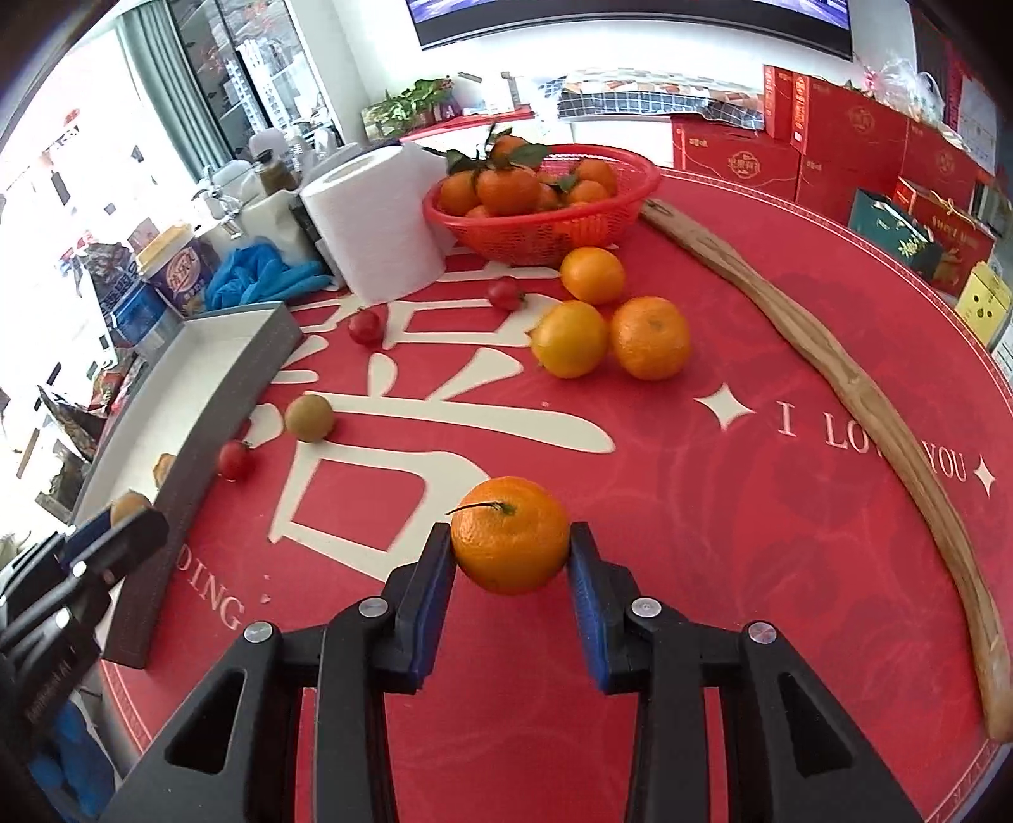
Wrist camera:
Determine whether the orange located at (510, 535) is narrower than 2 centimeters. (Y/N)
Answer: N
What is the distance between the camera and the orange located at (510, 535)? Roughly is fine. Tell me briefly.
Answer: About 10 centimeters.
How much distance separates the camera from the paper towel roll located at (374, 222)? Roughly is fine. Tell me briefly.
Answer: 21 centimeters, roughly.
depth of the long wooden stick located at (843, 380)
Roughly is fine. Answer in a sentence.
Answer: It's about 14 centimeters away.
